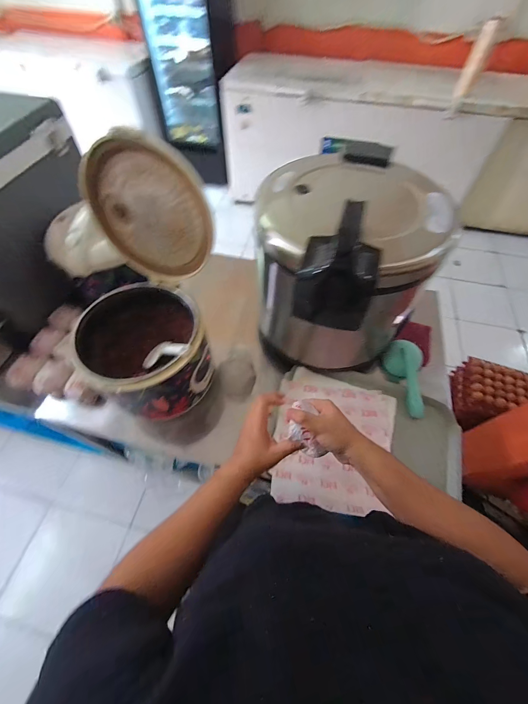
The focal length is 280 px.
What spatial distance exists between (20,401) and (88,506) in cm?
96.9

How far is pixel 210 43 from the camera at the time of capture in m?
1.95

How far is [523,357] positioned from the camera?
1784mm

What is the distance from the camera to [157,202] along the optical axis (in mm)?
505

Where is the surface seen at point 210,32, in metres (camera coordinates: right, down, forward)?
(-0.360, -2.153, 1.869)

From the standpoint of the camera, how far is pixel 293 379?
69.2cm

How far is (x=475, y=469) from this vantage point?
1.36 metres

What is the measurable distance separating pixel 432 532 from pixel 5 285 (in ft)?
3.14

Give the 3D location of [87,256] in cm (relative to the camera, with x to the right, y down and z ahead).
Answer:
(-39.7, -21.4, 62.4)

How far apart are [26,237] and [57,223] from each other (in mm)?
81

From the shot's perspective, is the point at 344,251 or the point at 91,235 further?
the point at 91,235

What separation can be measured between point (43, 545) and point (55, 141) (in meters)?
1.65

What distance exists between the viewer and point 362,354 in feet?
2.27

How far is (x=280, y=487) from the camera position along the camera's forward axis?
539 mm

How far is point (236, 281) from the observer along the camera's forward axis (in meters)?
1.03

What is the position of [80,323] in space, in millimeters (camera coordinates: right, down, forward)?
(-363, -57, 548)

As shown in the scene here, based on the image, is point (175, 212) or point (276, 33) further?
point (276, 33)

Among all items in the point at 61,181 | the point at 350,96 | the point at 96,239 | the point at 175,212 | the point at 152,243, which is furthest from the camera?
the point at 350,96

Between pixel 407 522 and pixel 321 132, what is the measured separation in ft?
8.13

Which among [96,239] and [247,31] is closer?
[96,239]

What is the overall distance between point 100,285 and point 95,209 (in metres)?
0.25

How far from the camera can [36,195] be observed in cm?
65.4

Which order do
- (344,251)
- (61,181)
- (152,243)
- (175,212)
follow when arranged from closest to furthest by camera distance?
(344,251) < (175,212) < (152,243) < (61,181)
